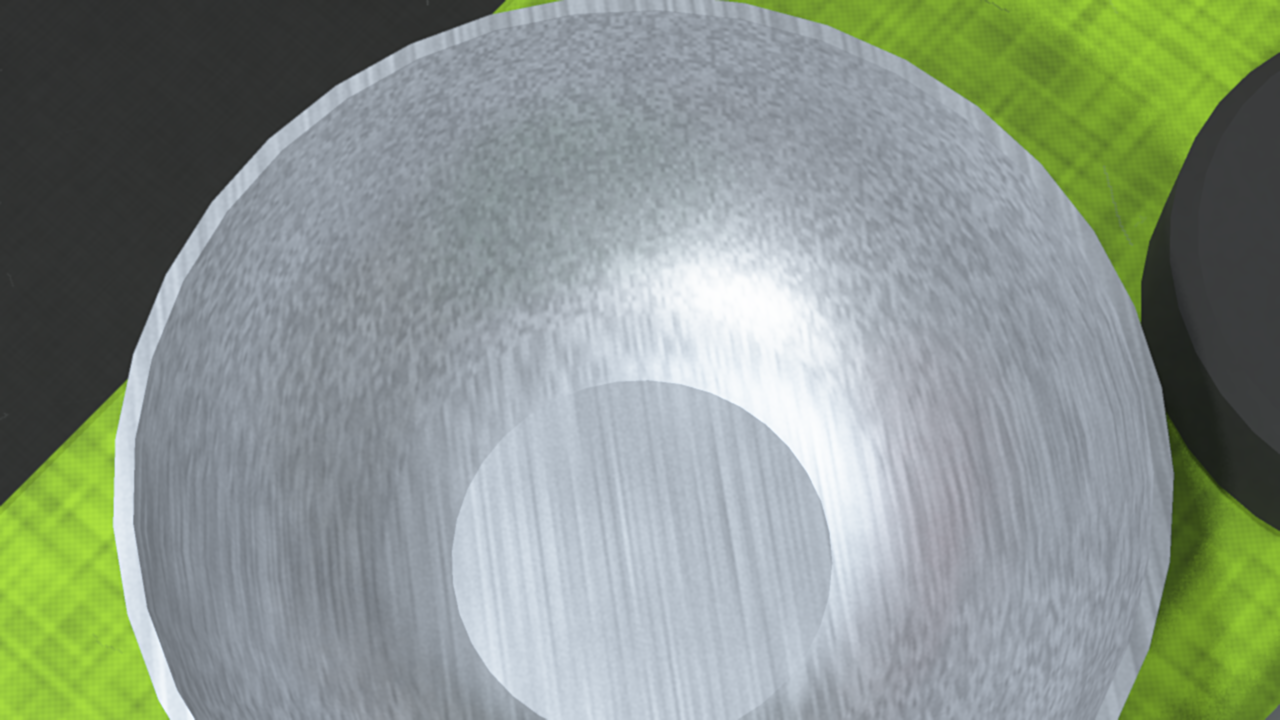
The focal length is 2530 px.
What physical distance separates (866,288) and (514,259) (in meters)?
0.06

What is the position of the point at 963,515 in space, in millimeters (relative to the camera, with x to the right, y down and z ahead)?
(56, 27, 435)

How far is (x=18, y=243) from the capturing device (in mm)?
1295

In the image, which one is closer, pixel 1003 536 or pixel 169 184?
pixel 1003 536

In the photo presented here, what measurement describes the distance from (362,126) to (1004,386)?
0.12m

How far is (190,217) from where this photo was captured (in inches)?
51.21

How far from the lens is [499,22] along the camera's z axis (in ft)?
1.39

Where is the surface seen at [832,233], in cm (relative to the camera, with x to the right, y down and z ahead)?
(3.4, -2.2, 44.5)

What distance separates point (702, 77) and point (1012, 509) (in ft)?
0.30

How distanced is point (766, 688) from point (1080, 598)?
0.193ft

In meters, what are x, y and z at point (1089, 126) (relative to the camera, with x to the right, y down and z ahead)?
(0.085, -0.044, 0.479)

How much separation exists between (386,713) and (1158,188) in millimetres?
174

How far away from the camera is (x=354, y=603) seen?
43.2 cm

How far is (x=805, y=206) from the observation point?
1.460ft

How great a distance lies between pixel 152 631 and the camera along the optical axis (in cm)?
38.3

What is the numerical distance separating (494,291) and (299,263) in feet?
0.13

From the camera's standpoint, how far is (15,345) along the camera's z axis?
1.27 metres

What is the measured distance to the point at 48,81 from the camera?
1.33 meters

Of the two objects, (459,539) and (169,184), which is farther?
(169,184)

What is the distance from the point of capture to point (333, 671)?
42.2cm
